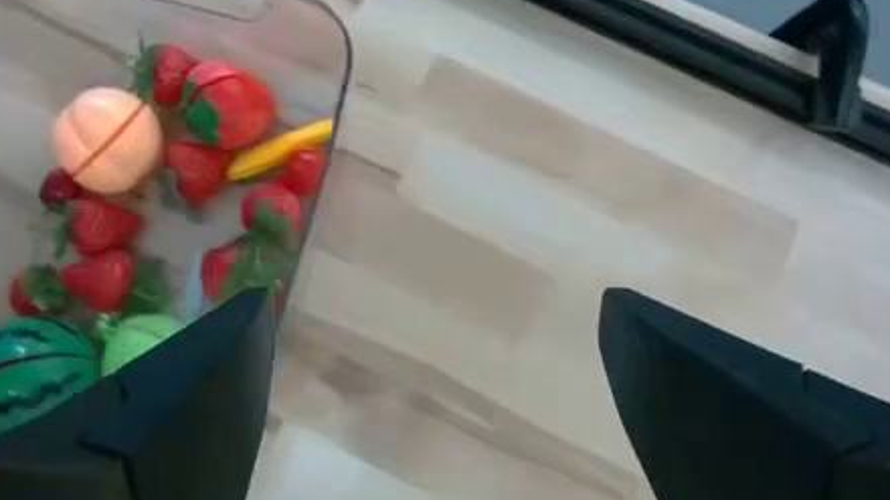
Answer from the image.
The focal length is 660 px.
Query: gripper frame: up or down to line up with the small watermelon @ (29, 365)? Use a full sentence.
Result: For pointing at the small watermelon @ (29, 365), the required vertical shift in the end effector's frame is down.
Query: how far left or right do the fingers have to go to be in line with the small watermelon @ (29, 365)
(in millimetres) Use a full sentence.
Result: Relative to the jaws, the side-to-side position of the small watermelon @ (29, 365) is 174 millimetres left.
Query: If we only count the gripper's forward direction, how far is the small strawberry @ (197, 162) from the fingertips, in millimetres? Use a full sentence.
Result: Measured along the approach axis, the fingertips are short of the small strawberry @ (197, 162) by 229 millimetres.
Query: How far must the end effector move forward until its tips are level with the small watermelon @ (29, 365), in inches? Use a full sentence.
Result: The fingertips would draw level with the small watermelon @ (29, 365) after a forward move of 6.0 inches.
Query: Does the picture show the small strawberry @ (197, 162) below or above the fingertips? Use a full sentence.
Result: The small strawberry @ (197, 162) appears above the fingertips in the picture.
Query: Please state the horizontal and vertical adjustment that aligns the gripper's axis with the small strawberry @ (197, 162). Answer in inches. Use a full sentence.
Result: The sideways and vertical offset from the gripper's axis to the small strawberry @ (197, 162) is 4.4 inches left and 1.7 inches down.
